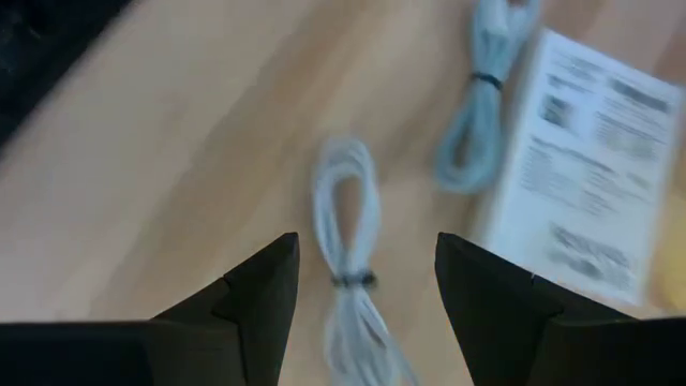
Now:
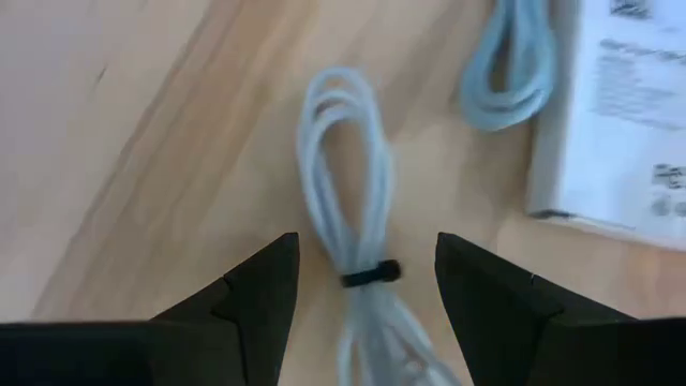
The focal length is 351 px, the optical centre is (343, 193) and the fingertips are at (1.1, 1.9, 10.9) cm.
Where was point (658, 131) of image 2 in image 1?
[562, 205]
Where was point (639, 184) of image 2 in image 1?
[544, 240]
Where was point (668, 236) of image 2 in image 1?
[557, 276]
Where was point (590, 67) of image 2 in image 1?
[522, 155]
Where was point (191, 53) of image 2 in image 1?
[239, 109]
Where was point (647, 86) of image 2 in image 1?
[558, 173]
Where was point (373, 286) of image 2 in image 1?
[355, 288]
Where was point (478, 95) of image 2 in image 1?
[444, 167]
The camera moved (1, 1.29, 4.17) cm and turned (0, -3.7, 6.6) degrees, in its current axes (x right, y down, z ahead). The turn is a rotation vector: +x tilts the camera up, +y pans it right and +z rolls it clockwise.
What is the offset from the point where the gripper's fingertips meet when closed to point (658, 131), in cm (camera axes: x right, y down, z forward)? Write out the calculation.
Match in image 1: (562, 205)
Lens distortion: small
Without the rotation = (562, 205) rotated by (0, 3.7, -6.6) degrees = (595, 178)
Shift in x = 595 - 658 = -63 px
Pixels from centre = 595 - 343 = 252 px
Depth = (focal length * move right - pixels from centre * move ahead) / shift = (351 * 1 - 252 * 4.17) / (-63) = (351 - 1050.84) / (-63) = -699.84 / (-63) = 11.1 cm
Right of the camera = (x - centre x) * depth / focal length = (658 - 343) * 11.1 / 351 = 10.0 cm
Down from the camera = (y - centre y) * depth / focal length = (131 - 193) * 11.1 / 351 = -2.0 cm
Offset = (right, down, depth) - fingertips = (10.0, -2.0, 11.1) - (1.1, 1.9, 10.9) = (8.9, -3.9, 0.2) cm
Between the fingers? no
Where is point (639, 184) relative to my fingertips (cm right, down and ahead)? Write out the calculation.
Match in image 1: (544, 240)
Lens distortion: small
Without the rotation = (544, 240) rotated by (0, 3.7, -6.6) degrees = (580, 216)
Shift in x = 580 - 639 = -59 px
Pixels from centre = 580 - 343 = 237 px
Depth = (focal length * move right - pixels from centre * move ahead) / shift = (351 * 1 - 237 * 4.17) / (-59) = (351 - 988.29) / (-59) = -637.29 / (-59) = 10.8 cm
Right of the camera ~ 9.3 cm
Down from the camera ~ -0.3 cm
Offset = (right, down, depth) - fingertips = (9.3, -0.3, 10.8) - (1.1, 1.9, 10.9) = (8.2, -2.2, -0.1) cm
Between the fingers? no
